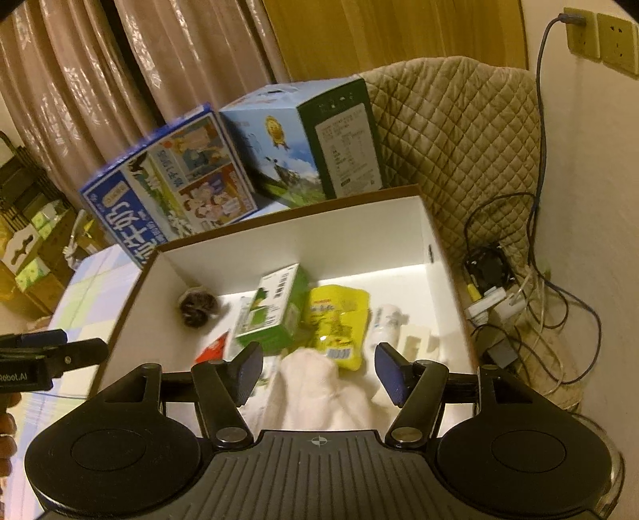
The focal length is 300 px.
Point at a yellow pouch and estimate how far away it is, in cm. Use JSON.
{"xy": [338, 320], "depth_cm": 32.8}
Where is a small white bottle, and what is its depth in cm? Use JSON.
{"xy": [385, 324], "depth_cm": 30.4}
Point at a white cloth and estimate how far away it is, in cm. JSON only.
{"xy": [320, 394], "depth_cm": 23.2}
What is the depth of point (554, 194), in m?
0.484
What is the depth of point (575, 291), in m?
0.472
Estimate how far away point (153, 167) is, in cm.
43.1
